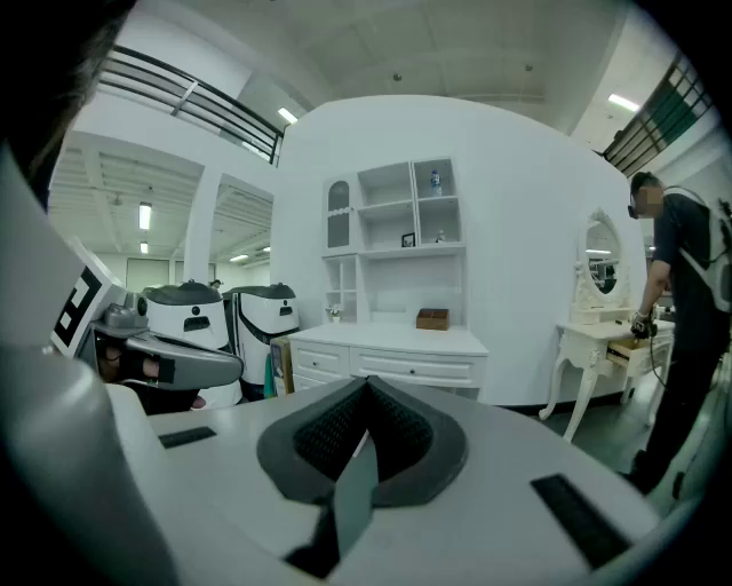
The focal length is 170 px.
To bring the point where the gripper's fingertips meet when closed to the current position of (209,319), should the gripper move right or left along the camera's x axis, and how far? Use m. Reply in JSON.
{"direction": "left", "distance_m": 0.950}

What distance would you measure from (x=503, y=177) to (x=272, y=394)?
243.9 centimetres

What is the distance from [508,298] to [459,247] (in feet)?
1.731

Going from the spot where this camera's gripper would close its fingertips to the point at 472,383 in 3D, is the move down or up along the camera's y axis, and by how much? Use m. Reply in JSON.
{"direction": "down", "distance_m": 0.331}

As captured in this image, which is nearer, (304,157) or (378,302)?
(378,302)

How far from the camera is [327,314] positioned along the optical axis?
1249 mm

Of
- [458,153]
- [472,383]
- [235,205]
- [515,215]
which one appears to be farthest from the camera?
[235,205]

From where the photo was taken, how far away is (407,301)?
126.9cm

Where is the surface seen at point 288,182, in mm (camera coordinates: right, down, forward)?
(-990, -1384, 1866)

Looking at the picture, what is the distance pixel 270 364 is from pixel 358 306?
2.668 ft

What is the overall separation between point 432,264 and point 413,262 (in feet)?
0.482

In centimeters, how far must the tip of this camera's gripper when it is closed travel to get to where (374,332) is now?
93.0

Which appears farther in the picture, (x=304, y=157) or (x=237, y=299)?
(x=304, y=157)

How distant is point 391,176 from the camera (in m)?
1.188

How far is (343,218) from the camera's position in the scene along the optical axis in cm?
117.8

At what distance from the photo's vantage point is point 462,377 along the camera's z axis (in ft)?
2.044

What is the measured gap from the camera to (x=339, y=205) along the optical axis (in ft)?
3.901

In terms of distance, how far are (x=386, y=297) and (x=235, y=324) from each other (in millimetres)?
1286

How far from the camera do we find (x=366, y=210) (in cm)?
115.7

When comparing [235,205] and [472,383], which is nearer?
[472,383]

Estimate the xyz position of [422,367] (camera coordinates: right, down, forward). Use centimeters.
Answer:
(23.4, 32.1, 67.9)

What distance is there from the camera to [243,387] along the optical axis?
4.071 ft

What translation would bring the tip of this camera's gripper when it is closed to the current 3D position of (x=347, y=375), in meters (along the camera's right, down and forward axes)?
(-0.092, 0.361, 0.695)

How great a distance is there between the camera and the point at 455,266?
117.2 cm

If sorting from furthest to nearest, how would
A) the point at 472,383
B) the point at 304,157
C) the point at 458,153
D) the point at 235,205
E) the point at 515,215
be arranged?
the point at 235,205 → the point at 304,157 → the point at 458,153 → the point at 515,215 → the point at 472,383

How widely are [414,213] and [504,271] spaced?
0.748 m

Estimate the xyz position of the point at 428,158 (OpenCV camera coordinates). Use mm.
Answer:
(416, -910, 972)
